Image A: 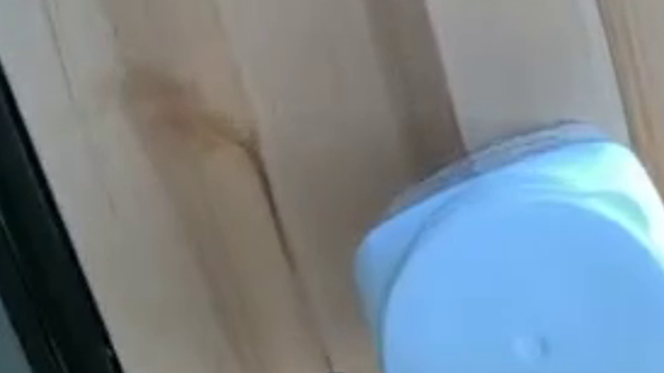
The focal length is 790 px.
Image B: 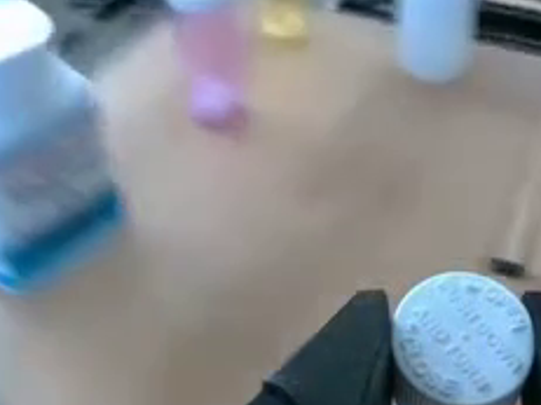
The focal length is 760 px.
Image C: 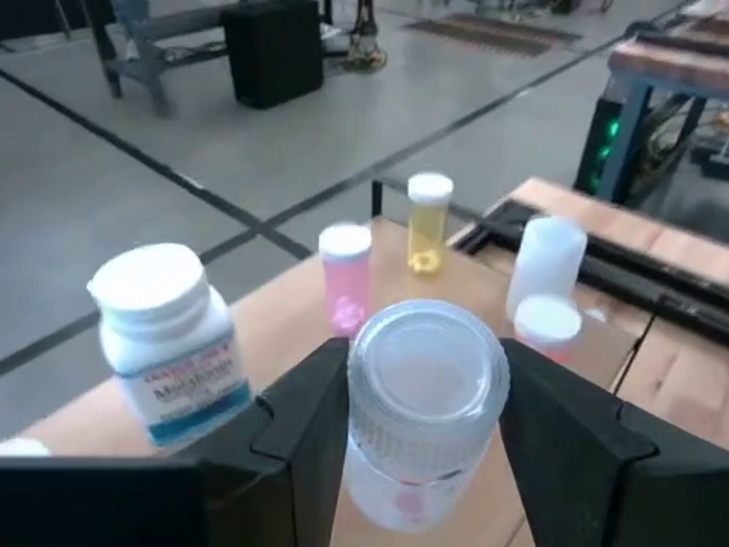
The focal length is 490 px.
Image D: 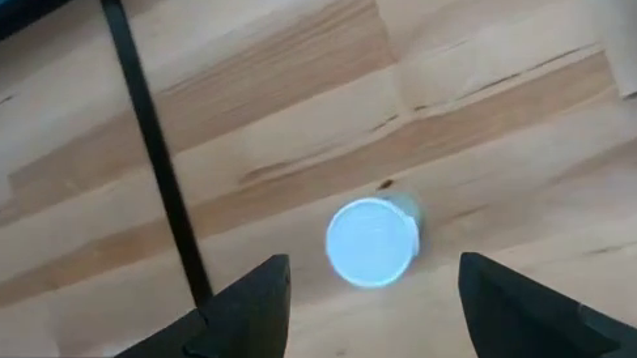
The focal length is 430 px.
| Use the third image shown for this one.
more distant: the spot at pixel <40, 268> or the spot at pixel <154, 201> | The spot at pixel <154, 201> |
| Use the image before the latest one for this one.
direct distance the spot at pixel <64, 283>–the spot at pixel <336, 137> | 62.8 inches |
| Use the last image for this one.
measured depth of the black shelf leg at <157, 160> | 8.9 inches |
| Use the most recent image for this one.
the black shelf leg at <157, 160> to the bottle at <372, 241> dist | 5.6 inches |
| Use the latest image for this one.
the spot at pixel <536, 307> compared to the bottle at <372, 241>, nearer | The spot at pixel <536, 307> |
